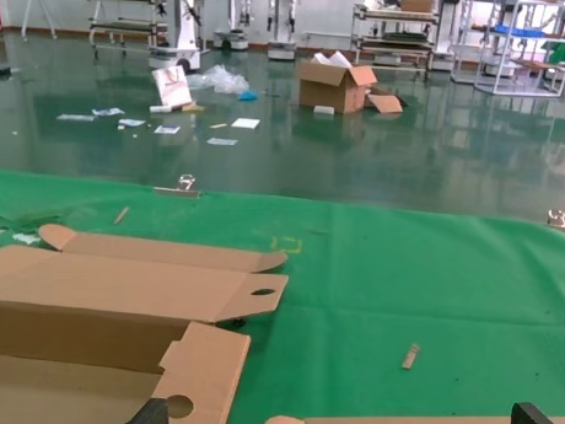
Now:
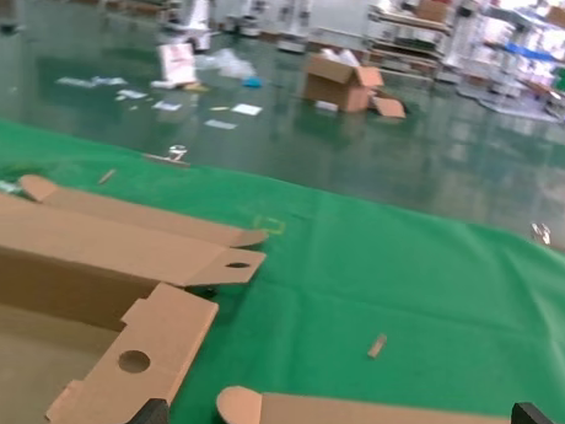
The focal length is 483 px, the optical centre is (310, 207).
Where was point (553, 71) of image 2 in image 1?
[544, 46]
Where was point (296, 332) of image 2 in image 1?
[329, 352]
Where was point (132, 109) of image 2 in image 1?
[133, 138]
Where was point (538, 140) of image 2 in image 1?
[539, 117]
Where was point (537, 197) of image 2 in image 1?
[545, 174]
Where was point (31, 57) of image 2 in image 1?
[28, 98]
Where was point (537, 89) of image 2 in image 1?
[531, 66]
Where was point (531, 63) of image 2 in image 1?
[521, 41]
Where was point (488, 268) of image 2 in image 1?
[509, 262]
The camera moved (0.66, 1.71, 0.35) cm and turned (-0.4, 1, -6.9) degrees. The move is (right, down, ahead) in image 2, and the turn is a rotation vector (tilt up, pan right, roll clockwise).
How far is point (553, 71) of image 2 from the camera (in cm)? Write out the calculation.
Same point in image 1: (544, 46)
Lens distortion: small
With the camera's turn undone = (544, 46) rotated by (0.4, -1, 6.9) degrees = (552, 72)
Shift in x = 552 − 553 = -1 px, too small to triangulate
Estimated depth ≈ 483.5 cm
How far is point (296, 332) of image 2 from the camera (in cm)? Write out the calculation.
Same point in image 1: (329, 352)
Lens distortion: small
With the camera's turn undone = (329, 352) rotated by (0.4, -1, 6.9) degrees = (303, 349)
Shift in y = 349 − 332 = 17 px
Pixels from centre = 349 − 207 = 142 px
Depth = (focal length × move down − pixels from centre × move ahead) ÷ shift = (483 × 1.71 − 142 × 0.35) ÷ 17 = (825.93 − 49.7) ÷ 17 = 776.23 ÷ 17 = 45.7 cm
